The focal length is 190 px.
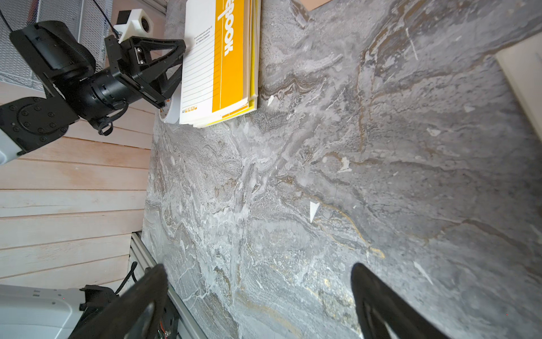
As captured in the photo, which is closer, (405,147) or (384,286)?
(384,286)

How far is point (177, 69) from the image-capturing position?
0.325 m

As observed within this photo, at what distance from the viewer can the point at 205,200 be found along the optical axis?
328mm

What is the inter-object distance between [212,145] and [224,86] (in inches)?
4.05

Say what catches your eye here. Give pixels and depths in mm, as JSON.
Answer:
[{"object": "notebook", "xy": [220, 58], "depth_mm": 264}]

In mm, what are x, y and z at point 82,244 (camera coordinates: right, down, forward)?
(-518, 208, 549)

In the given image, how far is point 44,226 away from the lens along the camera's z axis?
0.492 metres

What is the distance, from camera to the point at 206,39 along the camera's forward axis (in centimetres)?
28.9

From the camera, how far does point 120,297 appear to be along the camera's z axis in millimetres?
72

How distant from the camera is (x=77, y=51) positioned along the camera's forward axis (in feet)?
0.896

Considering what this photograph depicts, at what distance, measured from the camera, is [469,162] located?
0.378ft

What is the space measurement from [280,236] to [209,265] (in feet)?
0.524

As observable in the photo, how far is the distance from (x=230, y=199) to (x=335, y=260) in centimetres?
16.1

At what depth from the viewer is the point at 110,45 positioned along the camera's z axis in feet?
0.843

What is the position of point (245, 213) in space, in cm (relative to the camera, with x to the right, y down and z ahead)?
(-2.1, 5.8, 25.3)

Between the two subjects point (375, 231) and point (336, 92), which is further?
point (336, 92)

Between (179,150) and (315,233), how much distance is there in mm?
345

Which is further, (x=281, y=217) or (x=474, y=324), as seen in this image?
(x=281, y=217)
